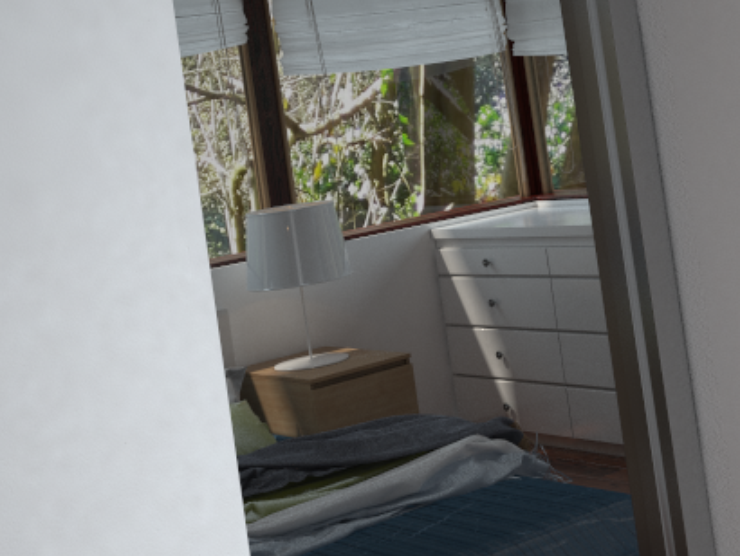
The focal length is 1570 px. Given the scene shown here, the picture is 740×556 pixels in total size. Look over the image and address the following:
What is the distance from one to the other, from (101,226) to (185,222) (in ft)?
0.18

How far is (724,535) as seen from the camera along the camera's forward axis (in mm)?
2051

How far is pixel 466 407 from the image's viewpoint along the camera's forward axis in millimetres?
6725

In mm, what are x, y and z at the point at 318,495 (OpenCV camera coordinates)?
(-139, 609, 4661)

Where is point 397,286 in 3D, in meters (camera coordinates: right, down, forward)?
(0.12, 0.03, 6.63)

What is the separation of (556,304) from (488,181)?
3.66 feet

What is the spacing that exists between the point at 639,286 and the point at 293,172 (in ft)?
15.0

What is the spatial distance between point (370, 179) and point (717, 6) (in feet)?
16.0

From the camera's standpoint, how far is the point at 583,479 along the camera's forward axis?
5.76 m

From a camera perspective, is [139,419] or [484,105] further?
[484,105]

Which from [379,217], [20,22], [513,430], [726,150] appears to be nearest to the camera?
[20,22]

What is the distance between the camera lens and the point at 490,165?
23.2 ft

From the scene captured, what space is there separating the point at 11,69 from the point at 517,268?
5379 millimetres

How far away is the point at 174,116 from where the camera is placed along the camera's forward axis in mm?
994

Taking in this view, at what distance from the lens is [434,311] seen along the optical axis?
6.73m

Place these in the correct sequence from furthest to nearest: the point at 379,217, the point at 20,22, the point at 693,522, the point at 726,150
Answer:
the point at 379,217, the point at 693,522, the point at 726,150, the point at 20,22

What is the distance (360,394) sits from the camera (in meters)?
5.79

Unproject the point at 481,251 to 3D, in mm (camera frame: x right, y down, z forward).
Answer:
(451, -108, 6436)

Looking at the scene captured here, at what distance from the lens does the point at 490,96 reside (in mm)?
7054

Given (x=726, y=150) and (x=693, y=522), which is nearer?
(x=726, y=150)

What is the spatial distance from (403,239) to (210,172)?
874 millimetres

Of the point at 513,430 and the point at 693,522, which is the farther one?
the point at 513,430

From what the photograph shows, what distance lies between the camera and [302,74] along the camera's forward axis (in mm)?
6488
